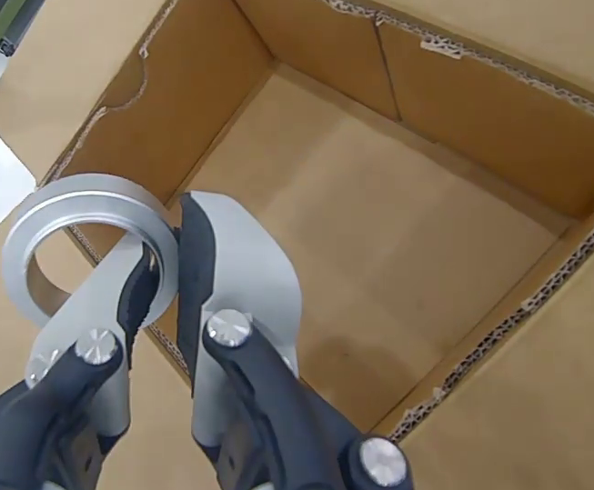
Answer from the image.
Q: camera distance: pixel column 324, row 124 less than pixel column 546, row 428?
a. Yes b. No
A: b.
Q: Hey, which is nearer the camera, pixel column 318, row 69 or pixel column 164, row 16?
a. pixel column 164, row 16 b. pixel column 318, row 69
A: a.
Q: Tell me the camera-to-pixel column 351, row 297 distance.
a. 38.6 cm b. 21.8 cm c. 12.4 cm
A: a.
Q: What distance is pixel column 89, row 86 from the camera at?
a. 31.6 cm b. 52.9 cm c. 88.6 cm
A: a.
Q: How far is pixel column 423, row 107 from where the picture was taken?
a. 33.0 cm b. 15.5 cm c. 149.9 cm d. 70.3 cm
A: a.
